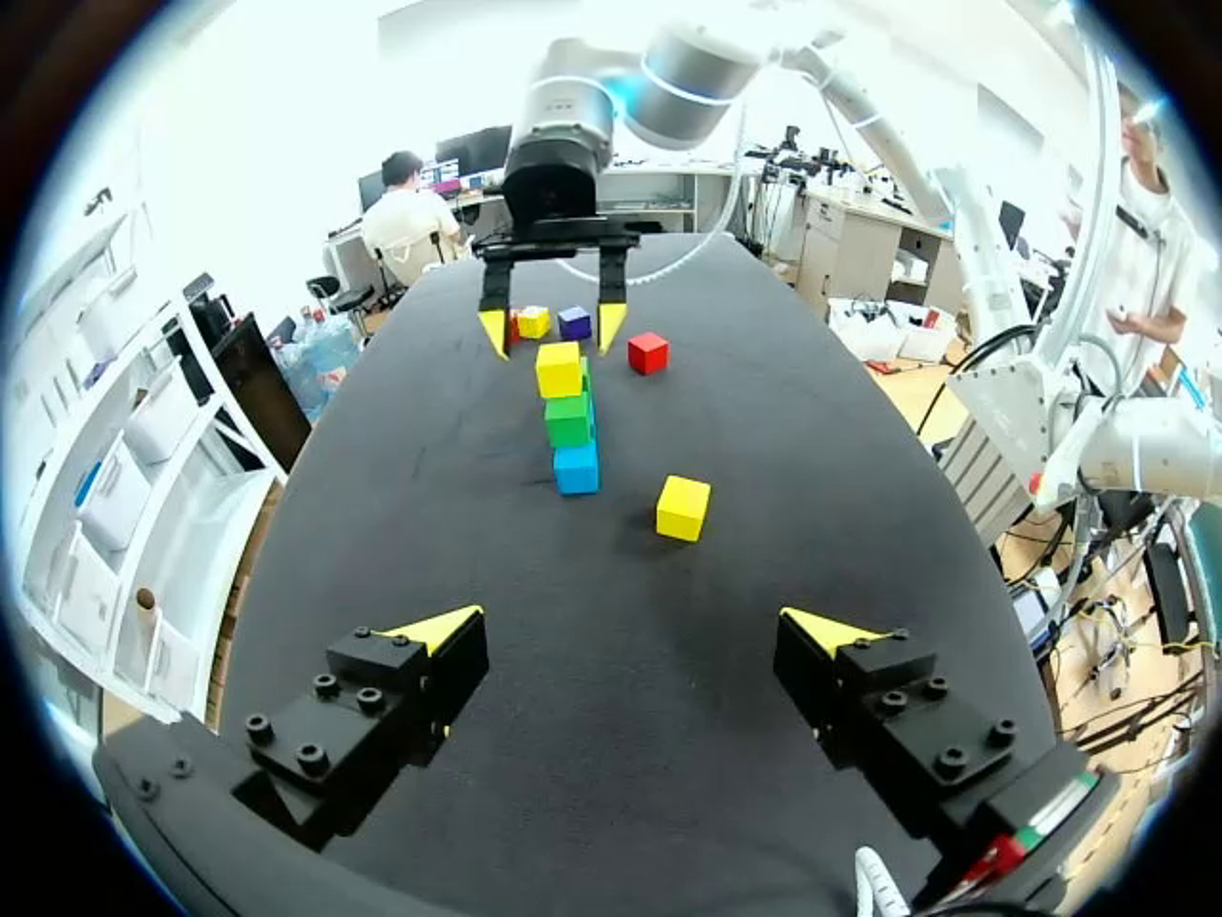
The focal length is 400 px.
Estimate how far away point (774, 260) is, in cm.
226.2
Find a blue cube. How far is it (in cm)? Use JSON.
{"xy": [575, 463], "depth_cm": 29.3}
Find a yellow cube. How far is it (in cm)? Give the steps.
Pixel: (684, 497)
Edges: (674, 538), (688, 480)
Apparent size = sqrt((688 - 674)^2 + (538 - 480)^2) = 60 px
True size ≈ 4.1 cm
Distance from the camera = focal length * true size / apparent size = 400 * 4.1 / 60 = 27.3 cm
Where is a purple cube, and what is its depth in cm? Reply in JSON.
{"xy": [575, 319], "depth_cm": 44.8}
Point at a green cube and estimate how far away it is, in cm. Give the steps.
Pixel: (566, 415)
Edges: (566, 397), (571, 445)
Apparent size = sqrt((571 - 566)^2 + (445 - 397)^2) = 48 px
True size ≈ 3.5 cm
Distance from the camera = focal length * true size / apparent size = 400 * 3.5 / 48 = 29.2 cm
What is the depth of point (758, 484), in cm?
31.2
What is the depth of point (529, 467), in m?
0.333
